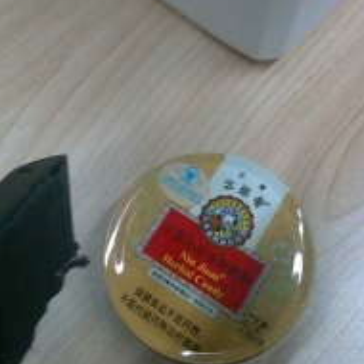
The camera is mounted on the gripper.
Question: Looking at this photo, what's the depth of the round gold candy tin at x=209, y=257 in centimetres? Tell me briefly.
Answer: 13.6 centimetres, roughly.

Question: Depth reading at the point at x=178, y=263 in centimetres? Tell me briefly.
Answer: Roughly 13.6 centimetres from the viewpoint.

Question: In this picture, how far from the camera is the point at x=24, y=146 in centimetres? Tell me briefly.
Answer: I'd say 17.7 centimetres.

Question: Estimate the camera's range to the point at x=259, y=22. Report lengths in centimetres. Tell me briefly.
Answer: 15.5 centimetres or so.

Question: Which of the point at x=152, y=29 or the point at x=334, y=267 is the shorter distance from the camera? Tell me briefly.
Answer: Going with the point at x=334, y=267.

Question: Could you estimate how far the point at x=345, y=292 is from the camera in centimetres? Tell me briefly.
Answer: 15.4 centimetres.

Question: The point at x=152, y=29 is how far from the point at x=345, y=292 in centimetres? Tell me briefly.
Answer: 14.0 centimetres or so.

